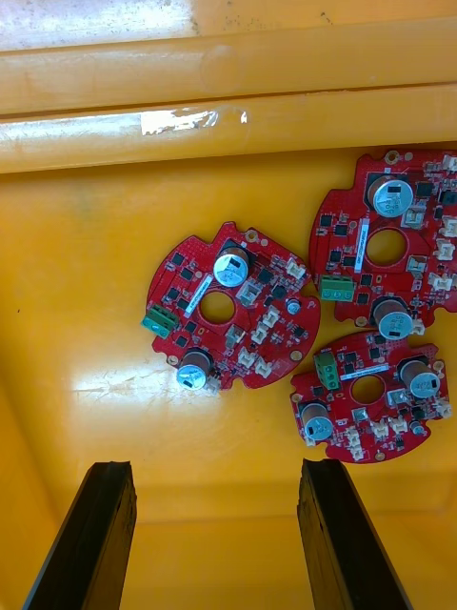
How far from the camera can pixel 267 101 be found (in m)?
0.106

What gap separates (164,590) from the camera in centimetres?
25.6

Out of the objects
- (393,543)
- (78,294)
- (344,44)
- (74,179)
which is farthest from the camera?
(393,543)

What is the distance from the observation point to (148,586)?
259 millimetres

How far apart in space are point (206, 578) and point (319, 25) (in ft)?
1.089

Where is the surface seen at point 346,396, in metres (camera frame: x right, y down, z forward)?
(0.076, 0.060, 0.225)

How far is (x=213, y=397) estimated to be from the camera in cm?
23.8

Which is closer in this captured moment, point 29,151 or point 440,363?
point 29,151

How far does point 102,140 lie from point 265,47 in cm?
5.3

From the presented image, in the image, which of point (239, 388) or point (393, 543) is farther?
point (393, 543)

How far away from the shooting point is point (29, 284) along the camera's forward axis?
8.04 inches

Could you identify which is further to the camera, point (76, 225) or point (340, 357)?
point (340, 357)

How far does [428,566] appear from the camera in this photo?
0.260 meters

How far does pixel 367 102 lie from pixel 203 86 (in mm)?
47

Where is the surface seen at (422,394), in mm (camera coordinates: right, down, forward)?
(112, 54, 205)

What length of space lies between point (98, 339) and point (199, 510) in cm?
16.5

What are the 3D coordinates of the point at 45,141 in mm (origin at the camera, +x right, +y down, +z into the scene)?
(-52, -46, 111)

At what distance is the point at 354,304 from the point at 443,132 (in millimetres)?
105

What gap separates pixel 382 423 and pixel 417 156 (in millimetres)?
154

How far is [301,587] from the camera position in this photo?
25.1 cm

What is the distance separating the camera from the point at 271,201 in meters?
0.183

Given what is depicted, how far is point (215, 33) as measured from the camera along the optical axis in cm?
15.3

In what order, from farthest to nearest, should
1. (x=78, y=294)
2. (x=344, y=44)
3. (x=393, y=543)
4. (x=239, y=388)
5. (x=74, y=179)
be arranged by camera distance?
(x=393, y=543)
(x=239, y=388)
(x=78, y=294)
(x=74, y=179)
(x=344, y=44)
